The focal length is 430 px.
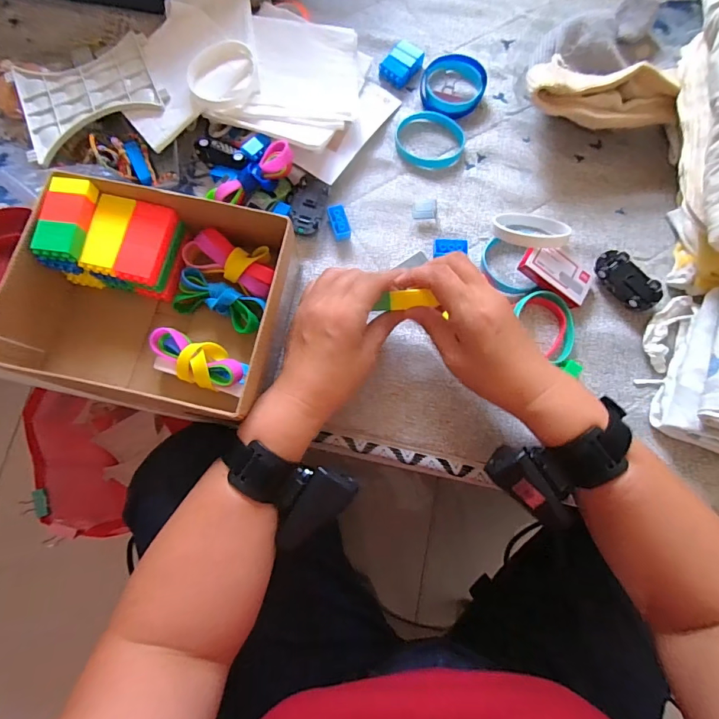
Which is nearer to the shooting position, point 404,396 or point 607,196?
point 404,396

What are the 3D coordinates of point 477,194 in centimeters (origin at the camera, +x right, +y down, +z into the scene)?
(12.3, -17.1, 45.0)

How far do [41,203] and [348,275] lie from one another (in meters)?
0.261

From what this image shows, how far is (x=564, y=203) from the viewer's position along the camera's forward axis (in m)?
0.450

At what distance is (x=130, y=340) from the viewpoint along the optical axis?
1.476 feet

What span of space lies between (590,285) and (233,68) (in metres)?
0.406

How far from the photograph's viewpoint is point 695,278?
0.401 m

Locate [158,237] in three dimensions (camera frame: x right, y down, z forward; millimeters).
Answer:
(-172, -104, 371)

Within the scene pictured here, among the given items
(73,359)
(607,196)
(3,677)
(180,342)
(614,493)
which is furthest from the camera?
(3,677)

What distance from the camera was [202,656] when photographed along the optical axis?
29.1cm

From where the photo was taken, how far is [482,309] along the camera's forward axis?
0.307 metres

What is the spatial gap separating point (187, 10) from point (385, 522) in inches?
30.97

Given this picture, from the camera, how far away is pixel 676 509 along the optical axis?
0.945 feet

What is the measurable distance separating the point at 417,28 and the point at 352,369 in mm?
428

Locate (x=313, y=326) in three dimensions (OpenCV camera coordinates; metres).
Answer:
(-0.035, -0.025, 0.328)

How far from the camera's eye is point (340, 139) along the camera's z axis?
0.443 meters

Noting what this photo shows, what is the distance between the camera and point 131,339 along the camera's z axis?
0.451 m

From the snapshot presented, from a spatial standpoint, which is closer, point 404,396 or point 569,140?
point 404,396

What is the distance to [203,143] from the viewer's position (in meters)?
0.426

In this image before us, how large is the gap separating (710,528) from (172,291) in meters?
0.454

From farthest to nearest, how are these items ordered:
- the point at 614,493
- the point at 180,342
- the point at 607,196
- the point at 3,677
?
the point at 3,677 > the point at 607,196 > the point at 180,342 > the point at 614,493

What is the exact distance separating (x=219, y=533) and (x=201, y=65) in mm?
425

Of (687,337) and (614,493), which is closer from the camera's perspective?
(614,493)
